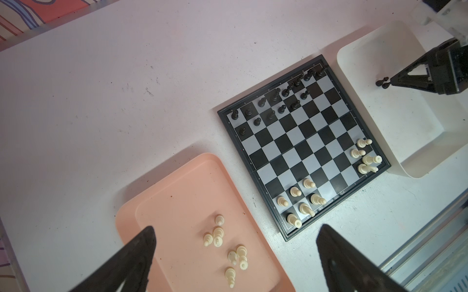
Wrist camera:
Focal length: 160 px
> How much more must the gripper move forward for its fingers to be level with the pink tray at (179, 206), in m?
approximately 0.157 m
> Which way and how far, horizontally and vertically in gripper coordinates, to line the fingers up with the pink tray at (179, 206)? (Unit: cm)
left 9.8 cm, then down 13.9 cm
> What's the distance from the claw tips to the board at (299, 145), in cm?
approximately 25.3 cm
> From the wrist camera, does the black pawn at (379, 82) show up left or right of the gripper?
right
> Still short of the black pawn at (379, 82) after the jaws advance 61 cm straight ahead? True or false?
false
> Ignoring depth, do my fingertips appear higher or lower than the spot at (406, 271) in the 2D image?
higher
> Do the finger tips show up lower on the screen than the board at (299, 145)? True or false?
true
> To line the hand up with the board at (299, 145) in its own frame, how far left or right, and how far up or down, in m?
right 0.126 m, then down 0.052 m
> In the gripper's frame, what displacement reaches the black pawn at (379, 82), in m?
right 0.319 m, then up 0.041 m, then forward 0.309 m
